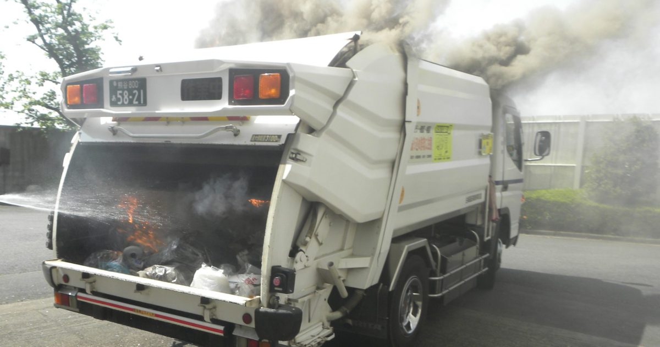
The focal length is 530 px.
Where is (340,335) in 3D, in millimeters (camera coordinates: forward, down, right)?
(4914, 1491, 99)

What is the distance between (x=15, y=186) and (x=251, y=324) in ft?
52.7

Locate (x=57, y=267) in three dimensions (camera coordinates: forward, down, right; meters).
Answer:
(3.99, 0.71, -2.04)

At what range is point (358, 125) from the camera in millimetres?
3646

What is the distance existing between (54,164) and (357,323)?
52.1 feet

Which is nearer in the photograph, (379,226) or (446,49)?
(379,226)

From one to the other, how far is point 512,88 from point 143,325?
16.7 ft

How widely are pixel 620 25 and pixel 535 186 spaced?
11.7 metres

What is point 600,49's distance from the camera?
624cm

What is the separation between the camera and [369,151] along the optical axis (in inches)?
148

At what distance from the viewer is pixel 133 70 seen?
3.75m

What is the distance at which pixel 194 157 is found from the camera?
3893 millimetres

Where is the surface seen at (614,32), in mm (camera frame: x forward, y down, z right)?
(5969, -1577, 3188)

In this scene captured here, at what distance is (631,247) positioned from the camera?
11.9 m

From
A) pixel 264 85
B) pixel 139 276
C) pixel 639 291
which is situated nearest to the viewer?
pixel 264 85

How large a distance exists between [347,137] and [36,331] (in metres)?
3.45

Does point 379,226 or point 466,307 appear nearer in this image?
point 379,226

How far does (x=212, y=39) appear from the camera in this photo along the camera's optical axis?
643 centimetres

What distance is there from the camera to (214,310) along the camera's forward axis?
3346mm

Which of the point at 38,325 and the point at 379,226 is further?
the point at 38,325

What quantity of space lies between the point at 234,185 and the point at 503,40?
12.7ft

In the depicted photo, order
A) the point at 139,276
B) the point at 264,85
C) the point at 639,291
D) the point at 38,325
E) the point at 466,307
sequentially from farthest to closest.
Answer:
the point at 639,291
the point at 466,307
the point at 38,325
the point at 139,276
the point at 264,85

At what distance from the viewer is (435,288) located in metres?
4.88
